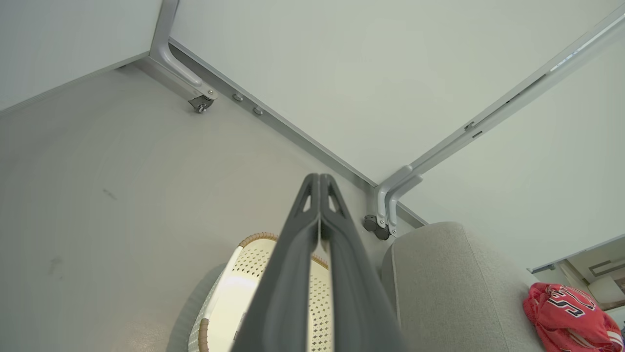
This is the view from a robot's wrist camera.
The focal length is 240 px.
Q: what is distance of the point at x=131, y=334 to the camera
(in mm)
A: 377 millimetres
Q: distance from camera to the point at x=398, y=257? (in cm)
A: 70.2 centimetres
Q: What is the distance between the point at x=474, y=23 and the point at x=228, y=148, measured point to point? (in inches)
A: 30.5 inches
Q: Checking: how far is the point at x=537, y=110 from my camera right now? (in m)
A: 0.740 metres
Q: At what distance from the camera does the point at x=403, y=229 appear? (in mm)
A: 1061 millimetres
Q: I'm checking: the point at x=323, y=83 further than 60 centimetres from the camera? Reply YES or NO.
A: YES
